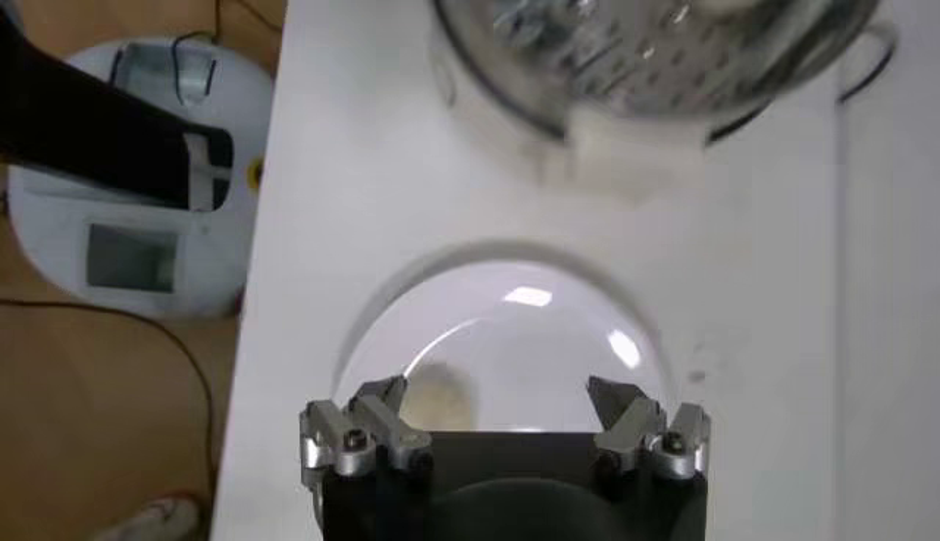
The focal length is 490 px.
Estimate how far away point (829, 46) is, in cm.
29.0
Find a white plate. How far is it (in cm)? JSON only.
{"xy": [497, 335], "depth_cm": 46.2}
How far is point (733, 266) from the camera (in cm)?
50.1
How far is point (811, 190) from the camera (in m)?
0.516
